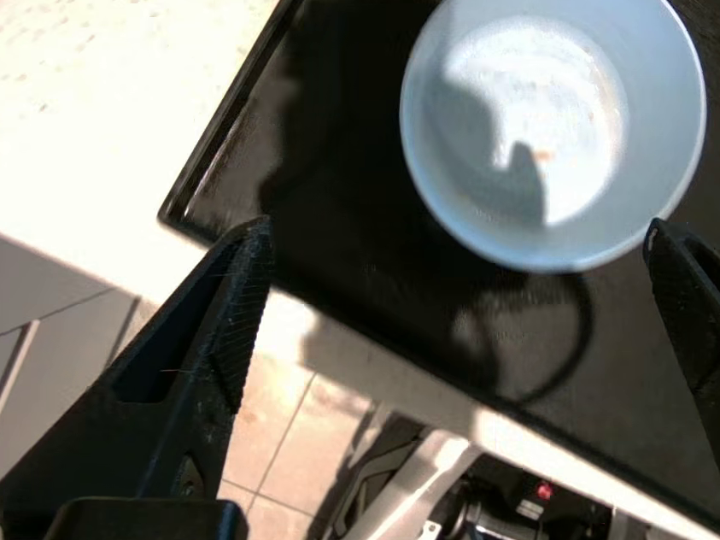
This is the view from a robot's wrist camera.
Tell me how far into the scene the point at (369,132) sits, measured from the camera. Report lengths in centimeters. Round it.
The point at (369,132) sits about 26 cm away.
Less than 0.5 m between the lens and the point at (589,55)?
Yes
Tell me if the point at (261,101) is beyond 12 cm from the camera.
Yes
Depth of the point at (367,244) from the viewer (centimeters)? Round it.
26 cm.
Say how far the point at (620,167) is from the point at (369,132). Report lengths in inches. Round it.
That's roughly 5 in.
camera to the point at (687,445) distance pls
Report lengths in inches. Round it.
11 in.
